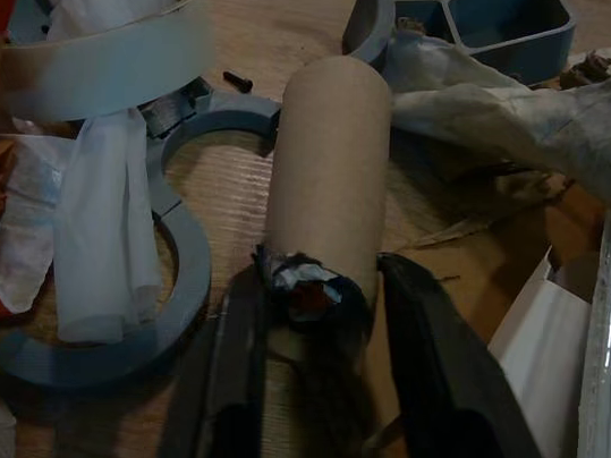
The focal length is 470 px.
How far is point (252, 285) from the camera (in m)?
0.095
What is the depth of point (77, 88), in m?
0.119
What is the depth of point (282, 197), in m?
0.107
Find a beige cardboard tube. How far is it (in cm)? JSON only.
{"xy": [325, 214], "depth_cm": 10.1}
